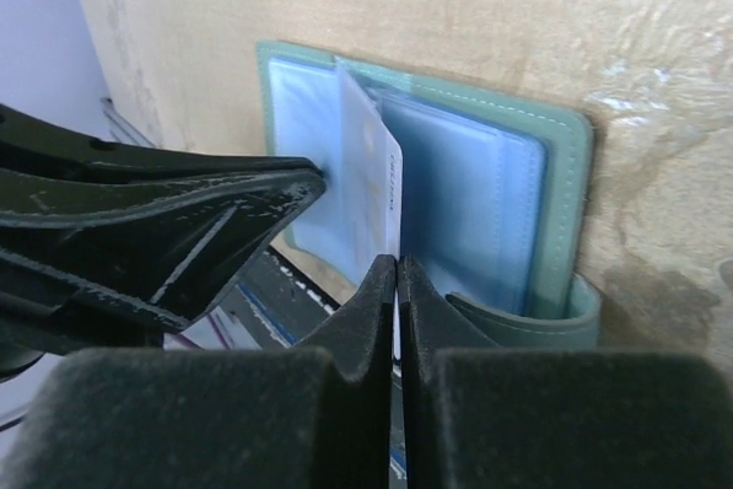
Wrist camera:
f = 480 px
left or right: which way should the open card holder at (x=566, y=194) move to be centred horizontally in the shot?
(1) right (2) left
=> 2
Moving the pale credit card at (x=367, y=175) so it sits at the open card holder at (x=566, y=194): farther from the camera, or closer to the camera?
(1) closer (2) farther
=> 1
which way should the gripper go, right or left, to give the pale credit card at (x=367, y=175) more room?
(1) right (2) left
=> 1
